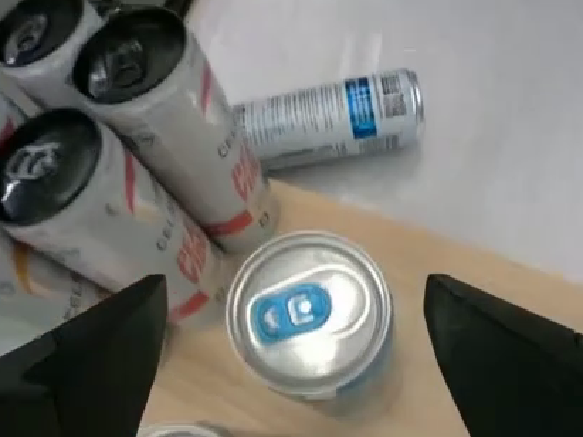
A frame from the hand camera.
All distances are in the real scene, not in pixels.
How distant is the point at [136, 21] from the point at [314, 416]? Roughly is fine.
Answer: Around 8 inches.
Does the camera see the point at [136, 21] from a shorter distance than the point at [422, 161]? Answer yes or no.
Answer: Yes.
The point at [332, 67] vs the point at [558, 335], which is nearer the lens?
Answer: The point at [558, 335].
